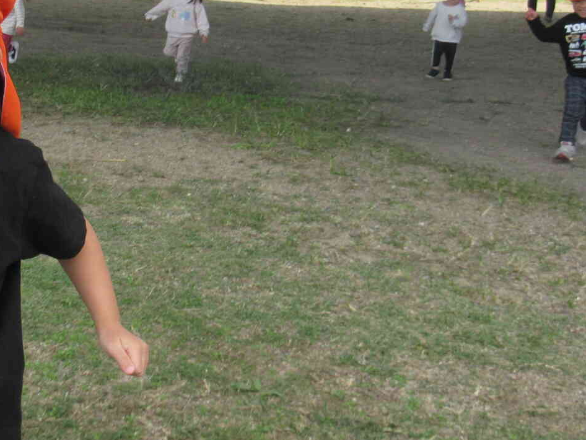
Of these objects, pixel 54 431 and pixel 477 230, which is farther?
pixel 477 230

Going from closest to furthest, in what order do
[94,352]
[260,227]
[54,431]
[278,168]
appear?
[54,431]
[94,352]
[260,227]
[278,168]

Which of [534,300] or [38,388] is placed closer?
[38,388]

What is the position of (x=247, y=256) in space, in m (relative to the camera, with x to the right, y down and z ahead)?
(-0.26, 0.20, 5.24)

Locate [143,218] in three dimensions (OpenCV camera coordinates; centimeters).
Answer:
(-93, -1, 574)

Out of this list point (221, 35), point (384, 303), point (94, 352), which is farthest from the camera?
point (221, 35)

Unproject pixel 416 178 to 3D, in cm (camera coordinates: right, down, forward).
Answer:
(92, -32, 722)

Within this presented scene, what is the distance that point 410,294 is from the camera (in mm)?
4919

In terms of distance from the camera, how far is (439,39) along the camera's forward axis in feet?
40.5

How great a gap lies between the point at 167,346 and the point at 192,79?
716cm

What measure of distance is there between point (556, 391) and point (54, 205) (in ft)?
9.02

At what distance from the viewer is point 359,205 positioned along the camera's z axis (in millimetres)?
6386

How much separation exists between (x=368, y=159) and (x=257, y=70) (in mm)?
4612

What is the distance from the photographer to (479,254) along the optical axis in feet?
18.5

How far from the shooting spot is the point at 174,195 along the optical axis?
6.26 meters

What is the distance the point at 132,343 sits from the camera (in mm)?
2087

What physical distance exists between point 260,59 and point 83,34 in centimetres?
331

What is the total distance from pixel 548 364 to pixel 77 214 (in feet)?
9.37

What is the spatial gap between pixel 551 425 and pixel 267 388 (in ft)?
3.54

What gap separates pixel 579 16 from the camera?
7795 millimetres

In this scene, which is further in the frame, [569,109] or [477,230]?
[569,109]

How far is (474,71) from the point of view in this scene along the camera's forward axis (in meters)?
13.6

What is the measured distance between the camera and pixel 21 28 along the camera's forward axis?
9809 mm
